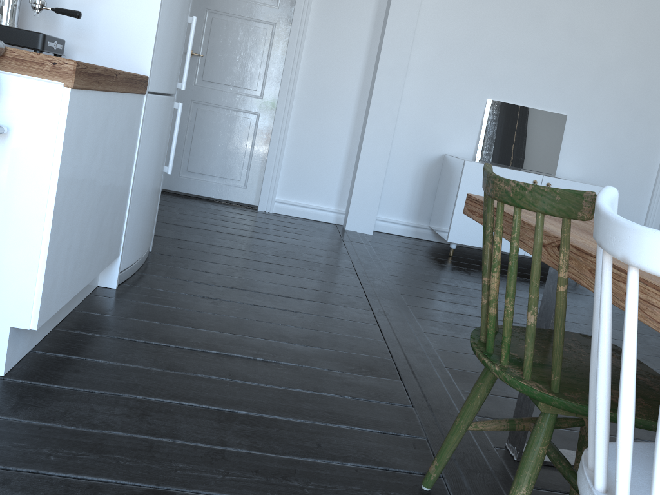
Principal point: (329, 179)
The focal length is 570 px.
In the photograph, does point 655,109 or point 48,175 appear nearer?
point 48,175

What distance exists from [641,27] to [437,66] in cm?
172

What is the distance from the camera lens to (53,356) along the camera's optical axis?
1.71 m

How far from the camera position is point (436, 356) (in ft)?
7.47

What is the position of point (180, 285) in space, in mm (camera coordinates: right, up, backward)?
(-662, -470, -2517)

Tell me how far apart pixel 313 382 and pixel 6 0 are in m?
1.62

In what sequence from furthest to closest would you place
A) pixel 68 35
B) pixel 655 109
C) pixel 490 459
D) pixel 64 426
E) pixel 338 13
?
pixel 655 109, pixel 338 13, pixel 68 35, pixel 490 459, pixel 64 426

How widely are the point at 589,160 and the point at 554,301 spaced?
3584mm

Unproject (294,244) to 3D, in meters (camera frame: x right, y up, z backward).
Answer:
(-0.23, -0.42, -3.69)

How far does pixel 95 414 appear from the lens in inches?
57.6

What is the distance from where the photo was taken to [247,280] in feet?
9.08

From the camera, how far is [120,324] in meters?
2.00

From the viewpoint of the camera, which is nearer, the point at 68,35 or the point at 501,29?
the point at 68,35

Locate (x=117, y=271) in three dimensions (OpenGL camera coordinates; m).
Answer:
(-0.87, -0.38, -2.32)

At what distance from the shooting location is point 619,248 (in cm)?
69

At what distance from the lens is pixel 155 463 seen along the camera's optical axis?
4.33 feet

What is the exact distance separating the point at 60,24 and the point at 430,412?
6.37 ft

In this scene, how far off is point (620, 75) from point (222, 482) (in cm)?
458

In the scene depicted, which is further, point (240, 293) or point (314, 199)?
point (314, 199)

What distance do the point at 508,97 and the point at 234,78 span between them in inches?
88.0

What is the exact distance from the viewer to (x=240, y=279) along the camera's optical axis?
2.77 meters

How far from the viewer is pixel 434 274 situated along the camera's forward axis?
11.9 feet

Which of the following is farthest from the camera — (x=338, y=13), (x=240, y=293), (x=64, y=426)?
(x=338, y=13)
